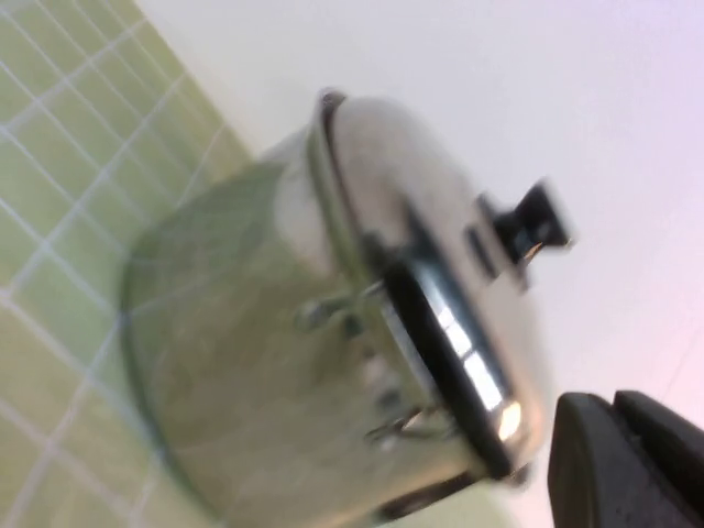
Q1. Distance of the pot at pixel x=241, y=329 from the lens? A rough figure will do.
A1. About 29cm.

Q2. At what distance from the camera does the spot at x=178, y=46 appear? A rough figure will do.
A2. Close to 55cm.

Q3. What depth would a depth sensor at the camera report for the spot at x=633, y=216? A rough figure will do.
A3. Roughly 58cm.

